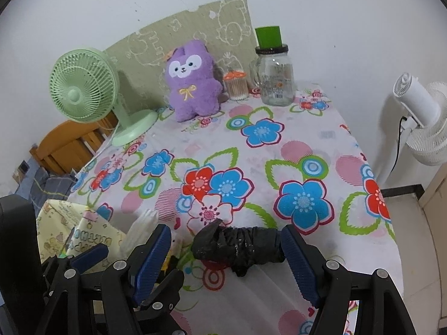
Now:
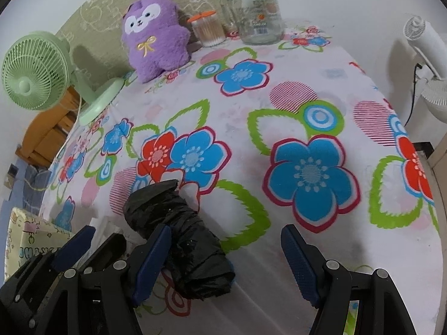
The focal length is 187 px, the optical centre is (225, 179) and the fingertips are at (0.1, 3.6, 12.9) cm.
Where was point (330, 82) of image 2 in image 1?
[323, 141]
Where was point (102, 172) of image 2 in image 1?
[145, 189]
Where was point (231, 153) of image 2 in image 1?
[254, 186]
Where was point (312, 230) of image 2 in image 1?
[302, 233]
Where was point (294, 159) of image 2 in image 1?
[294, 193]
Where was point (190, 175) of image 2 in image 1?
[226, 198]
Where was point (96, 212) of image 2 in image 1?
[139, 218]
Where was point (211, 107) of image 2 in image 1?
[239, 154]
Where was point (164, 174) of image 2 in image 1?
[205, 196]
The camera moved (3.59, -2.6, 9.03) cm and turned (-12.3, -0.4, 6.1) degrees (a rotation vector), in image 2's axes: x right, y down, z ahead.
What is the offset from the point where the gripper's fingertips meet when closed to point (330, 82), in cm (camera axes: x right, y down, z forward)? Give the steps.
In image 1: (323, 141)
Lens distortion: too large to triangulate
Depth by eye ~ 17.7 cm
Right of the camera ~ 12.7 cm
Down from the camera ~ -11.7 cm
From the fingertips = (right, down, depth) - fingertips = (12.7, -11.7, 17.7) - (0.1, 3.6, 12.9) = (12.6, -15.3, 4.8) cm
Would closing now pinch that exact spot? no
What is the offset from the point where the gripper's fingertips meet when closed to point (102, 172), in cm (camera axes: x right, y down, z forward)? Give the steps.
In image 1: (145, 189)
Lens distortion: too large to triangulate
Depth by eye ~ 23.4 cm
Right of the camera ~ -18.2 cm
Down from the camera ~ -0.9 cm
From the fingertips = (right, down, depth) - fingertips = (-18.2, -0.9, 23.4) - (0.1, 3.6, 12.9) = (-18.3, -4.5, 10.5) cm
Would closing now pinch that exact spot? no
